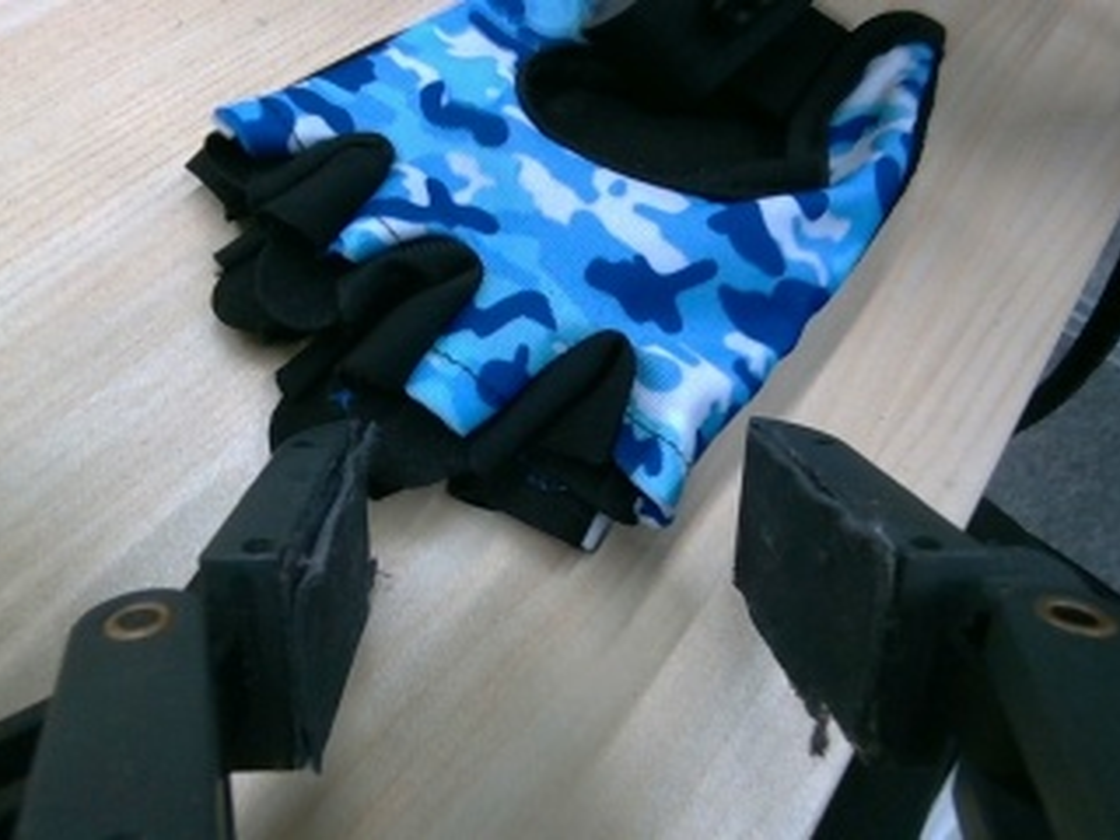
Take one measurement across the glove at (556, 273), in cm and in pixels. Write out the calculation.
Actual span ≈ 10.3 cm
Endpoints: (222, 273), (845, 273)
Span in pixels = 845 - 222 = 623 px
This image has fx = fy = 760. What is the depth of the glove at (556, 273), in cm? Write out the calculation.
Depth = focal length × actual span / span in pixels = 760 × 10.3 / 623 = 12.6 cm
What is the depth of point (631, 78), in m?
0.14
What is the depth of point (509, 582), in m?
0.11
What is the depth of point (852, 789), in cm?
10.6
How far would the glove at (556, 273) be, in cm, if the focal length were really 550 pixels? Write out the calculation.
Depth = focal length × actual span / span in pixels = 550 × 10.3 / 623 = 9.1 cm
